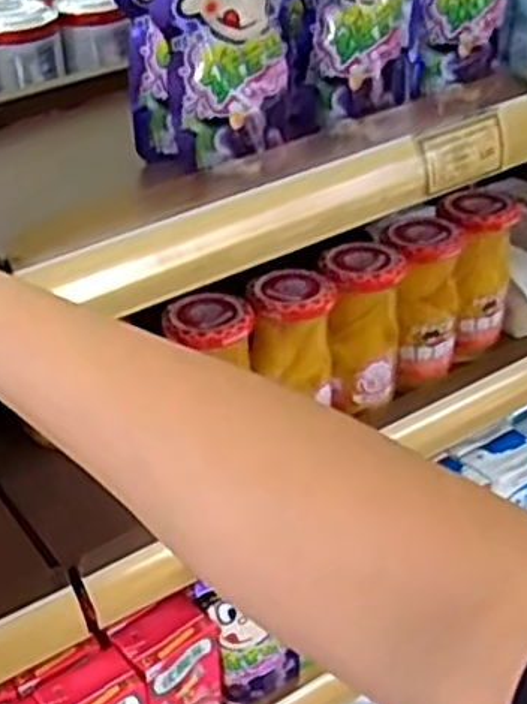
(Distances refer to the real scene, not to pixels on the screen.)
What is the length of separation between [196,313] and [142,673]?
0.243 m

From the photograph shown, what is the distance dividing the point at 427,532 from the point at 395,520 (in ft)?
0.034

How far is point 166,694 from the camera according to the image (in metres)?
0.620

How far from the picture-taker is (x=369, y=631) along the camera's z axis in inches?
11.88

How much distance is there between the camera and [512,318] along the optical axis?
2.562 ft

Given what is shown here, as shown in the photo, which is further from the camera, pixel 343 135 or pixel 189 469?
pixel 343 135

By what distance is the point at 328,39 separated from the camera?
520 mm

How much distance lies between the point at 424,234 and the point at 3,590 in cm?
40.8

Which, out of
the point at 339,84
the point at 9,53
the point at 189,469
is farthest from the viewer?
the point at 9,53

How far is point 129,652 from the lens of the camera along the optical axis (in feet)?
1.958

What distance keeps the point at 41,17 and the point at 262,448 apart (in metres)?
0.518

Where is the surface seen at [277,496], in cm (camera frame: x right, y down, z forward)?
(0.5, 4.9, 30.5)

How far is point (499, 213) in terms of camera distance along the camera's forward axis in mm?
689

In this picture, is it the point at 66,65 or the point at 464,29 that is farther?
the point at 66,65

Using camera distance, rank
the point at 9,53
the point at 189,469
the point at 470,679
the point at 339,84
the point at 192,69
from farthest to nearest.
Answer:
the point at 9,53 → the point at 339,84 → the point at 192,69 → the point at 189,469 → the point at 470,679

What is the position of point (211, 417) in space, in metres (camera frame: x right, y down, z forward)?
(-0.018, 0.023, 0.311)

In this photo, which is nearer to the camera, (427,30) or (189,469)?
(189,469)

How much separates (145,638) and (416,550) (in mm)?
365

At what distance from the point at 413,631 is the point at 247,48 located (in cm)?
31.5

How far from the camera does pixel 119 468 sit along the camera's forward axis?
0.334 meters

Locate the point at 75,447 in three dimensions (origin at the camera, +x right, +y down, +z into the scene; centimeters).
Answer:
(-7.3, 3.7, 34.4)

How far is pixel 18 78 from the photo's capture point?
71.2 cm

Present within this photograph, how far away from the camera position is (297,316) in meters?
0.596
